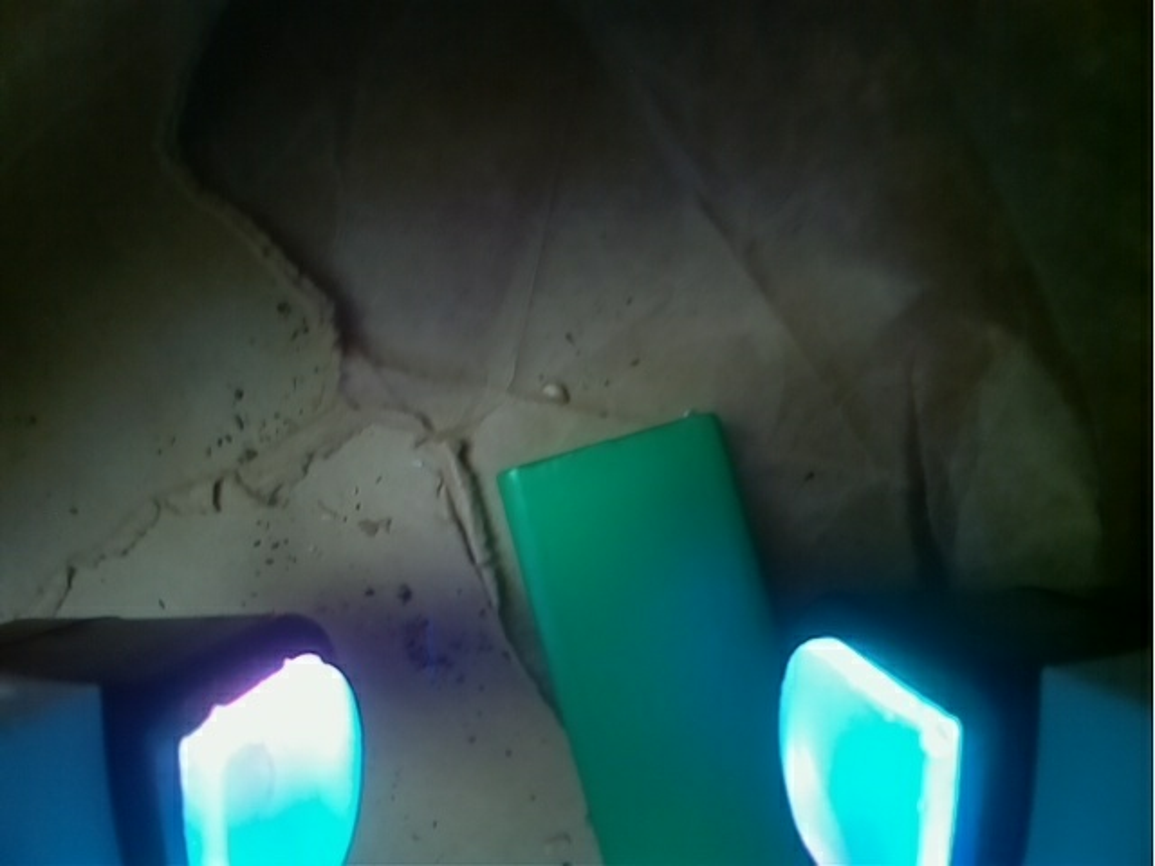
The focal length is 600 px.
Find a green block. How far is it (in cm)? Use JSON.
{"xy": [632, 540], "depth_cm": 8.3}
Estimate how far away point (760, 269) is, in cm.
9.2
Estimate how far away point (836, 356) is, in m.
0.094
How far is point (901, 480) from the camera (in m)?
0.094
